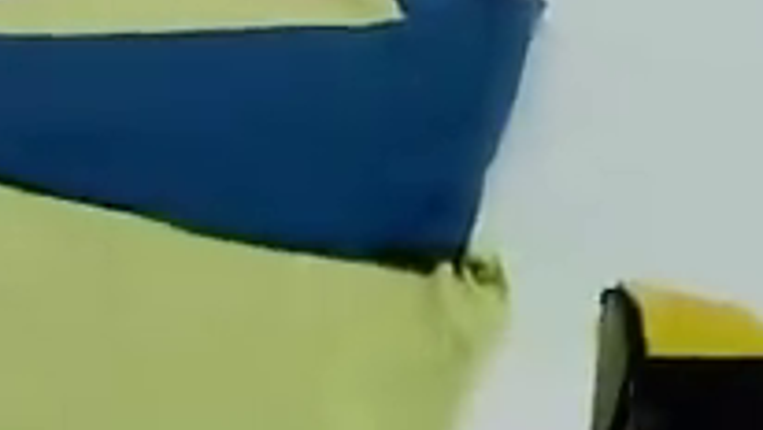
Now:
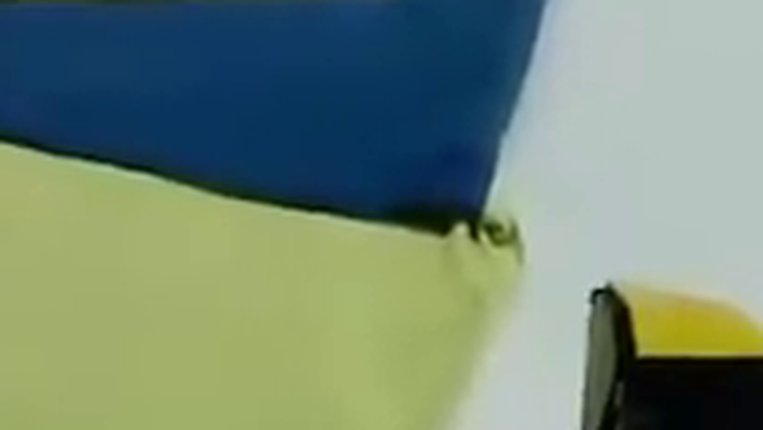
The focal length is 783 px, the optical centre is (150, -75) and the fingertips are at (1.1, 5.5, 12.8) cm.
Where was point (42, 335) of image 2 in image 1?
[28, 376]
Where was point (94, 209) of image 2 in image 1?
[78, 249]
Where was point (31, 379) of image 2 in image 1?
[17, 420]
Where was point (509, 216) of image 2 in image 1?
[493, 255]
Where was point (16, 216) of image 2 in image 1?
[1, 256]
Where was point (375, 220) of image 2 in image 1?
[359, 260]
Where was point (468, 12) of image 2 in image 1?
[453, 47]
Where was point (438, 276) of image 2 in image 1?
[422, 316]
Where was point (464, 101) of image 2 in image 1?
[449, 138]
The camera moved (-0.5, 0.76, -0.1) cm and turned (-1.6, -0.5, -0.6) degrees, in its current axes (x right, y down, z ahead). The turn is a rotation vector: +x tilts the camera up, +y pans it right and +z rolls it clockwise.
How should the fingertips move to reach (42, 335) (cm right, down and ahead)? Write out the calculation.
Same point in image 1: (28, 376)
Lens distortion: too large to triangulate
Depth by eye ≈ 24.9 cm
Right of the camera ≈ -3.8 cm
Down from the camera ≈ 14.6 cm
From the fingertips = (right, down, depth) − fingertips = (-3.8, 14.6, 24.9) − (1.1, 5.5, 12.8) = (-4.9, 9.1, 12.1) cm
If I closed now, would that point be between the fingertips? no
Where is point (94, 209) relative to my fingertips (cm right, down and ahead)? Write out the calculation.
Same point in image 1: (78, 249)
Lens distortion: too large to triangulate
Depth by eye ≈ 29.7 cm
Right of the camera ≈ -2.2 cm
Down from the camera ≈ 11.3 cm
From the fingertips = (right, down, depth) − fingertips = (-2.2, 11.3, 29.7) − (1.1, 5.5, 12.8) = (-3.3, 5.8, 16.9) cm
If I closed now, would that point be between the fingertips? no
